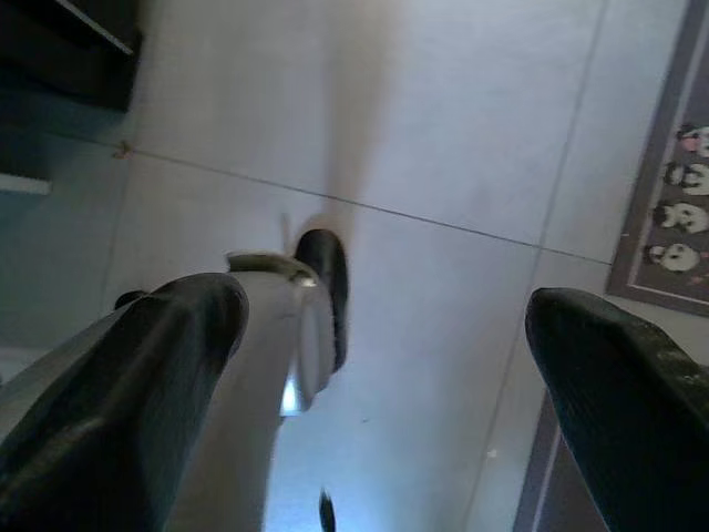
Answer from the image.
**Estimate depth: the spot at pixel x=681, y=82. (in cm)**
56.3 centimetres

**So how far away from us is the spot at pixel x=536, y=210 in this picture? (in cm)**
59.0 centimetres

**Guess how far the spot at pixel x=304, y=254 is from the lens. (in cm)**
60.1 centimetres

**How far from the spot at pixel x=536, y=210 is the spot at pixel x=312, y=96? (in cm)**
32.9 centimetres

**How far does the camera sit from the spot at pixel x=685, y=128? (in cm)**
56.9 centimetres

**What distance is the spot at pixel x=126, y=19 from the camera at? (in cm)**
56.0 centimetres

